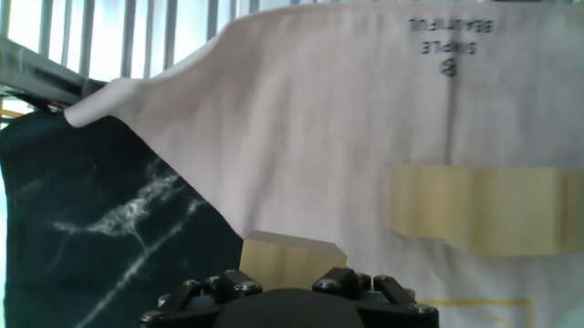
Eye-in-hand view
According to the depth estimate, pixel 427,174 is 34 cm from the camera.
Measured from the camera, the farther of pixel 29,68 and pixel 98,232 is pixel 98,232.
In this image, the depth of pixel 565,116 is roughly 40 cm.
